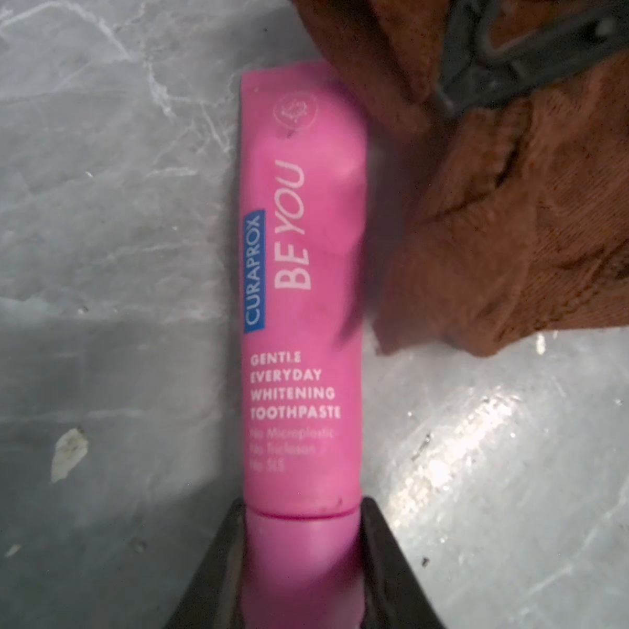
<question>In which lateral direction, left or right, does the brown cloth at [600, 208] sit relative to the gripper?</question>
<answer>right</answer>
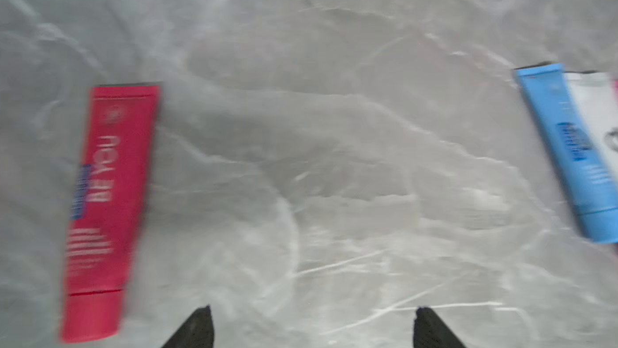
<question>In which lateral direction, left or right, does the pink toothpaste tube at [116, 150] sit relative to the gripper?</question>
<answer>left</answer>
